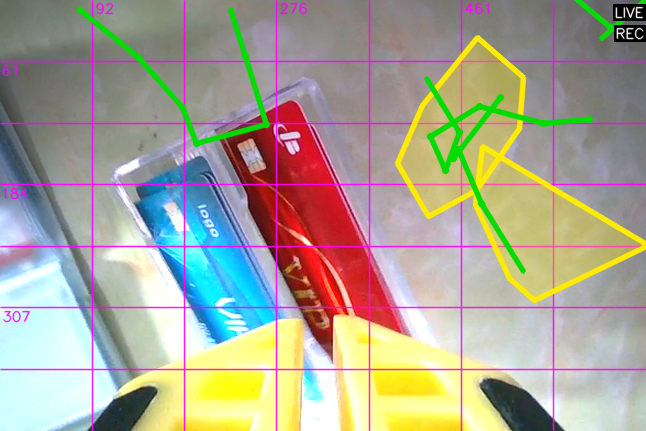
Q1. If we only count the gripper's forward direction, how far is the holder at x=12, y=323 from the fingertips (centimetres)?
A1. approx. 5.6 centimetres

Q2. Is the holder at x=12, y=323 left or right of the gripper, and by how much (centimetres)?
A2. left 11.9 centimetres

